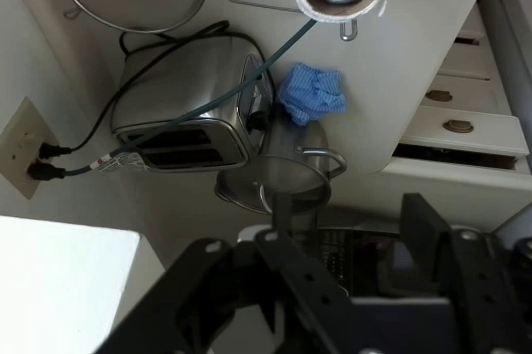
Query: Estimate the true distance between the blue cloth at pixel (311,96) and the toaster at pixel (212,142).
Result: Around 194 mm.
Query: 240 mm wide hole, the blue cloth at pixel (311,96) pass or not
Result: Yes.
